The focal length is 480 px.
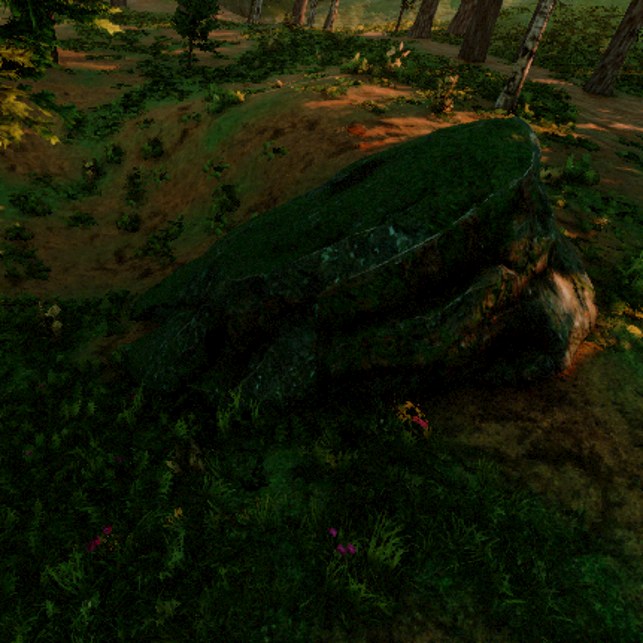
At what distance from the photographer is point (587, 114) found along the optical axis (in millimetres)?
13015

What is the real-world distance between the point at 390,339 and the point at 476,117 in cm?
826

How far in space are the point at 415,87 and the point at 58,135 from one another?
10499 mm

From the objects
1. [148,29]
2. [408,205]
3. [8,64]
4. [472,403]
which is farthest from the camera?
[148,29]

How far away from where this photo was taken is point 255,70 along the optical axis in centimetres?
1656

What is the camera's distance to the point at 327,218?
4511 mm

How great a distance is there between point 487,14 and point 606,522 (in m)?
18.9

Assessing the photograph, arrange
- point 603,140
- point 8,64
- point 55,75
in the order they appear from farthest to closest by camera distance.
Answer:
point 55,75
point 603,140
point 8,64

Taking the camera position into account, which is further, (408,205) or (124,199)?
(124,199)

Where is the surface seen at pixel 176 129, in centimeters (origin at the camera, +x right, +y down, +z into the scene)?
(-390, -519, 1202)

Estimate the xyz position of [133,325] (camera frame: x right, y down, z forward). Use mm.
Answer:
(-3175, 40, 7892)

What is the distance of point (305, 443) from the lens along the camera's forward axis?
4.47 meters

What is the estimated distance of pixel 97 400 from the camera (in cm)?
597

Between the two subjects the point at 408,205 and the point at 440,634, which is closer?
the point at 440,634

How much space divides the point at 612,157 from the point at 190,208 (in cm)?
908

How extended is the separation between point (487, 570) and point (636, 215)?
6.61 metres

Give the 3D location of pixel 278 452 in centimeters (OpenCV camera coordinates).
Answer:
(-41, 115, 446)

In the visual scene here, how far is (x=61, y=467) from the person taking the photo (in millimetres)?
5095

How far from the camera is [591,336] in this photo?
516cm

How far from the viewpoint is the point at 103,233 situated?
35.7ft

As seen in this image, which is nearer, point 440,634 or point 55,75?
point 440,634

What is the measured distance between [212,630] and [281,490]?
108cm

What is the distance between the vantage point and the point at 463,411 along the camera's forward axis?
4.51 meters
